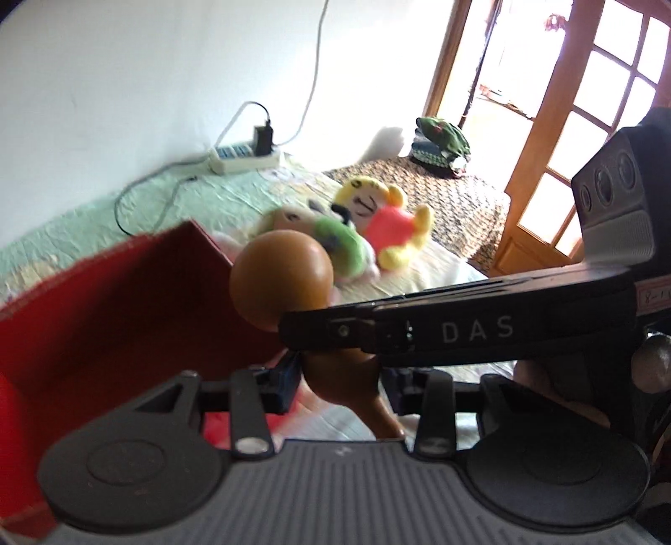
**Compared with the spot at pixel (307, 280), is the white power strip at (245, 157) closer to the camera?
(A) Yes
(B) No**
B

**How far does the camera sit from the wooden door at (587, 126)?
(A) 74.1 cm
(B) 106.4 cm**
B

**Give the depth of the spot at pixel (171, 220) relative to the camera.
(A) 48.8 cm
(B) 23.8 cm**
A

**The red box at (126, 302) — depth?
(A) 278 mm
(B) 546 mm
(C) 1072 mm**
A

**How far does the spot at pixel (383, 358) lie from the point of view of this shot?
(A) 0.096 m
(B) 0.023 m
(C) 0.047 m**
A

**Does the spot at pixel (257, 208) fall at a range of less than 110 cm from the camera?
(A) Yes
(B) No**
A

